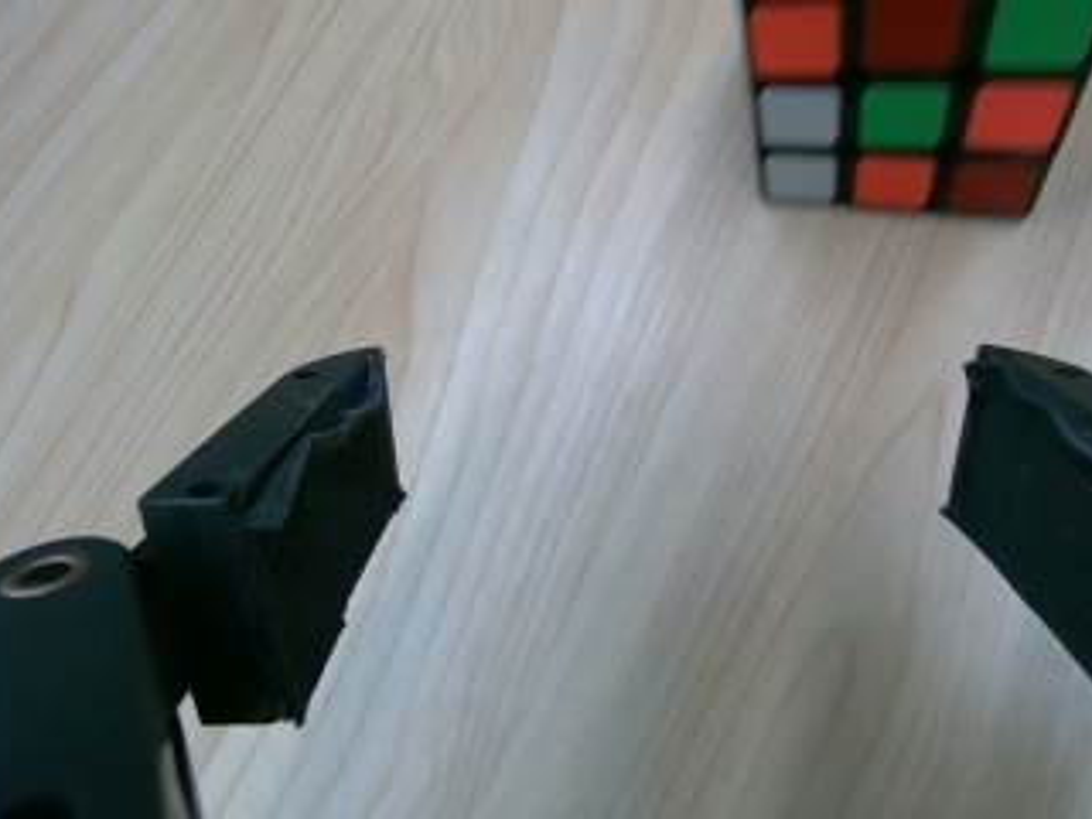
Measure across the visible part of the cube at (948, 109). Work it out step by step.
Physical size ≈ 5.5 cm
Endpoints: (755, 109), (1073, 109)
Size in pixels = 1073 - 755 = 318 px
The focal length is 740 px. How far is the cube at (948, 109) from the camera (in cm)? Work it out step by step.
Distance from the camera = focal length * physical size / size in pixels = 740 * 5.5 / 318 = 12.8 cm
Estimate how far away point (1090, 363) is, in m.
0.139
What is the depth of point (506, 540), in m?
0.154
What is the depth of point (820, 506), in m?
0.141
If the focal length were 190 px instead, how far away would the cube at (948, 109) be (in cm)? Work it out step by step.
Distance from the camera = focal length * physical size / size in pixels = 190 * 5.5 / 318 = 3.3 cm
